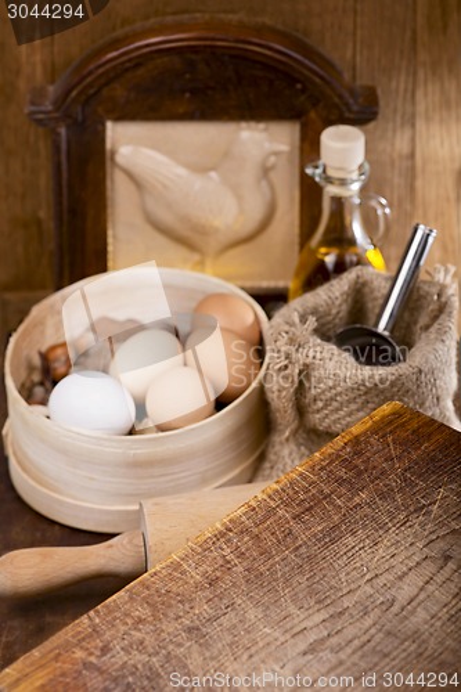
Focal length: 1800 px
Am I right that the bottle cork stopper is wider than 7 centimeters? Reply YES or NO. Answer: NO
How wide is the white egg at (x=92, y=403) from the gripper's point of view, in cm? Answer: ~4 centimeters
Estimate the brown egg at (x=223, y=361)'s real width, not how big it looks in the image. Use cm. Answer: ~4 centimeters
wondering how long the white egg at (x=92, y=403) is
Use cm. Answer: ~6 centimeters
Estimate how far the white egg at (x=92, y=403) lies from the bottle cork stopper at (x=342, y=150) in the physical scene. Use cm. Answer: ~27 centimeters
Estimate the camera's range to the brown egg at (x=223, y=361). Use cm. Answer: ~128 centimeters
